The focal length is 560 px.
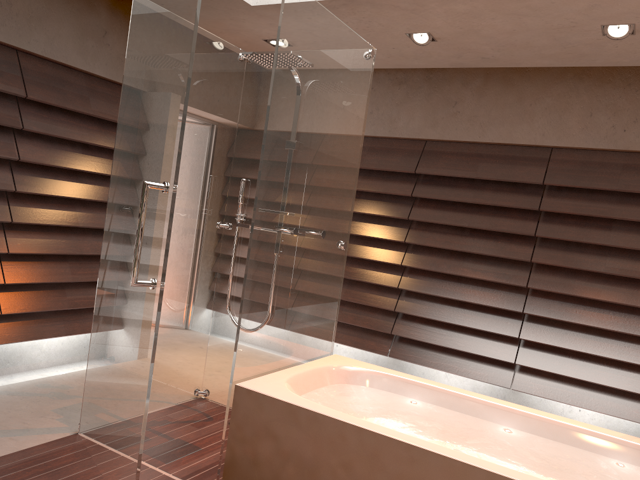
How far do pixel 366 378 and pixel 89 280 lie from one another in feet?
7.14

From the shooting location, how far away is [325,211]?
112 inches

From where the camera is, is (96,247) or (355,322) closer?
(96,247)

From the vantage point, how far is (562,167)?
4.07 meters

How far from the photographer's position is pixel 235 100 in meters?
3.49

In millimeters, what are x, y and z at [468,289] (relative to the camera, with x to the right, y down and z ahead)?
(1150, 380, 4347)

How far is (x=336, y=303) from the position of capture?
3.11m

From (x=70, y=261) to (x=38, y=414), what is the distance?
1.21m

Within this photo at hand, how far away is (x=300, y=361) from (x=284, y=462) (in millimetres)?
676

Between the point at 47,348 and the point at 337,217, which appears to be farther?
the point at 47,348

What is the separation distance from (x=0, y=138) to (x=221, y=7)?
1.58m

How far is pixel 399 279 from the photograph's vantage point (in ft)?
15.1

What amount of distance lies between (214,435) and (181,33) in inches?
80.4

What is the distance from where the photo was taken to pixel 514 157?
426 cm

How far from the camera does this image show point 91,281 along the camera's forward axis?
4.08 m

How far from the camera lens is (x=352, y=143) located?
300 cm

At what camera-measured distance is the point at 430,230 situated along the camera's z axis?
453cm

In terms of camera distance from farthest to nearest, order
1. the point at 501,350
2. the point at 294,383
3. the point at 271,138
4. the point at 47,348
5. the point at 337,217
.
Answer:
the point at 501,350 → the point at 47,348 → the point at 337,217 → the point at 294,383 → the point at 271,138

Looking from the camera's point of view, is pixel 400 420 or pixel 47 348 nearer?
pixel 400 420

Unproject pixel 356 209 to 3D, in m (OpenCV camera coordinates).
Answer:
(0.31, -0.26, 4.80)

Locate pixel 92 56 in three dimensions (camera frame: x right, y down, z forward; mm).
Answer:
(-1541, -1244, 3814)

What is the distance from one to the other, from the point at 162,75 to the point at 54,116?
5.66 feet

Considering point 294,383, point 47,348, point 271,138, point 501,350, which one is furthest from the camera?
point 501,350
